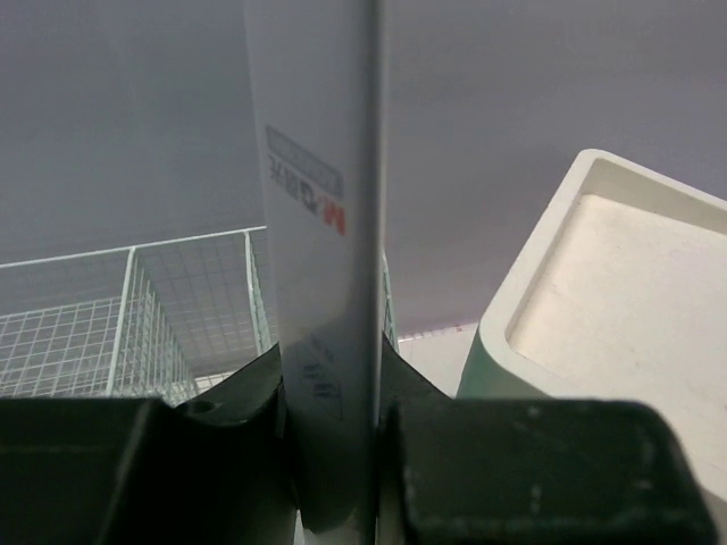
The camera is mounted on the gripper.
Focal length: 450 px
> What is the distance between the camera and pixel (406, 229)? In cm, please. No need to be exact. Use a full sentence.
Measured from the camera, pixel (406, 229) is 47 centimetres away.
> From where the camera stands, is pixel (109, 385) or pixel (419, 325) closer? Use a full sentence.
Of pixel (109, 385) and pixel (419, 325), the shallower in depth is pixel (109, 385).
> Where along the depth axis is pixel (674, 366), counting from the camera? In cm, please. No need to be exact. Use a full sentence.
The range from the camera to pixel (674, 366) is 27 centimetres.
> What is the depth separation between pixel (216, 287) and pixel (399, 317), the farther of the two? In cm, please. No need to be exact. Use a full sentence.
Depth-wise, pixel (399, 317) exceeds pixel (216, 287) by 17 centimetres.
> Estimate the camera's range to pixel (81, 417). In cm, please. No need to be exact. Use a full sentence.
Pixel (81, 417) appears at a camera distance of 3 centimetres.
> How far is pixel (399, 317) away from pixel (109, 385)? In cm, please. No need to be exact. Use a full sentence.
A string stretched from pixel (399, 317) to pixel (109, 385) would measure 37 centimetres.
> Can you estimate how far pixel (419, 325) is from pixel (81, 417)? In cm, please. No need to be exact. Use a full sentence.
The segment joining pixel (81, 417) and pixel (419, 325) has a length of 57 centimetres.
